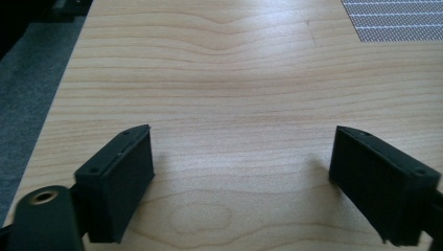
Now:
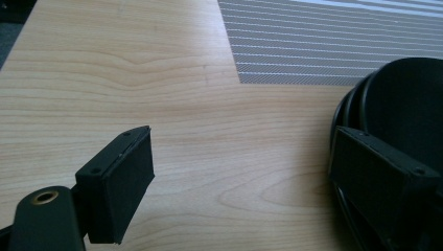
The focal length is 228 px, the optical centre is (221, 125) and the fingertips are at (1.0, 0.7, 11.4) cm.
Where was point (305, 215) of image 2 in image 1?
out of view
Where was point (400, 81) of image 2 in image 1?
out of view
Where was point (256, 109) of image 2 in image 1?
[391, 76]
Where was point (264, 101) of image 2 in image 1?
[401, 65]
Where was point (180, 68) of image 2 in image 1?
[276, 26]
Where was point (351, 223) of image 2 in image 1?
out of view
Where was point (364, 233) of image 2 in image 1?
out of view
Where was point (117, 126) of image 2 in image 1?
[207, 99]
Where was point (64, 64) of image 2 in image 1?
[140, 28]
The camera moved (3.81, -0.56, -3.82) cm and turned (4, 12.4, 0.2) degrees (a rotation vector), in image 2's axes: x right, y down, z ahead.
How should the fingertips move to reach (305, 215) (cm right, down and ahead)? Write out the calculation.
Same point in image 1: out of view, so can't triangulate
Depth ≈ 14.5 cm
Right of the camera = (x - centre x) × depth / focal length = (305 - 221) × 14.5 / 228 = 5.3 cm
Down from the camera = (y - centre y) × depth / focal length = (215 - 125) × 14.5 / 228 = 5.7 cm
From the fingertips = (right, down, depth) - fingertips = (5.3, 5.7, 14.5) - (1.0, 0.7, 11.4) = (4.3, 5.0, 3.1) cm
Between the fingers? no
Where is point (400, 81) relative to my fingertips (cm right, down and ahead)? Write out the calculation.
Same point in image 1: out of view, so can't triangulate
Depth ≈ 17.0 cm
Right of the camera ≈ 13.5 cm
Down from the camera ≈ -3.4 cm
From the fingertips = (right, down, depth) - fingertips = (13.5, -3.4, 17.0) - (1.0, 0.7, 11.4) = (12.5, -4.1, 5.6) cm
Between the fingers? no
